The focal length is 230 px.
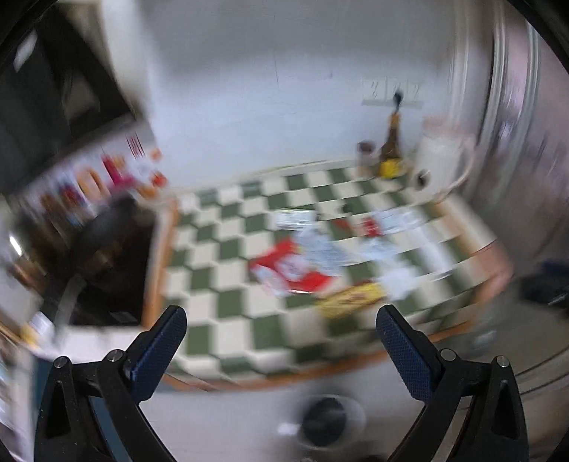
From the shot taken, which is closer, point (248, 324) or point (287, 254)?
point (248, 324)

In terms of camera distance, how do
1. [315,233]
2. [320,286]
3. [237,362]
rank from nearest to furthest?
[237,362] < [320,286] < [315,233]

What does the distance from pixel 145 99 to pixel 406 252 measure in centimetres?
80.1

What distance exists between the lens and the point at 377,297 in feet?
1.402

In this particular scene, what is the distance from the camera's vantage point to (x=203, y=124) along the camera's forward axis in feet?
1.971

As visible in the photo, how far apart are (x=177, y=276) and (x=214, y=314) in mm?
147

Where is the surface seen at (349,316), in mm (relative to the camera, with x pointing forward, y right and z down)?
(407, 125, 163)

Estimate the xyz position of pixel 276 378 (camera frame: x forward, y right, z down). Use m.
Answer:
(0.493, -0.020, 0.369)

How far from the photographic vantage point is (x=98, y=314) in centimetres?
43.8

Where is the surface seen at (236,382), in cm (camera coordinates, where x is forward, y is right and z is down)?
(47.2, -11.9, 37.1)

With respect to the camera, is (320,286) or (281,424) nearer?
(320,286)

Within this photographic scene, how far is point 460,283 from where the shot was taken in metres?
0.417

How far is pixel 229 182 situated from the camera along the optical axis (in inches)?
29.03

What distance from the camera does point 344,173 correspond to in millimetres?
718

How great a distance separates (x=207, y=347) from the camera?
1.272ft

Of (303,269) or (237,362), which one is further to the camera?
(303,269)

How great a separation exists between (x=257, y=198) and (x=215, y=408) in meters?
1.054

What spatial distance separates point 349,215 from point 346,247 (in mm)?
110

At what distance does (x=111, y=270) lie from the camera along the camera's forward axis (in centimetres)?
50.3

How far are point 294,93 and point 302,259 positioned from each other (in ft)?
1.563

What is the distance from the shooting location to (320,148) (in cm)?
75.0

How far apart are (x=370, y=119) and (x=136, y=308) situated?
0.904m

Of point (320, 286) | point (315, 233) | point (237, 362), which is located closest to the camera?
point (237, 362)
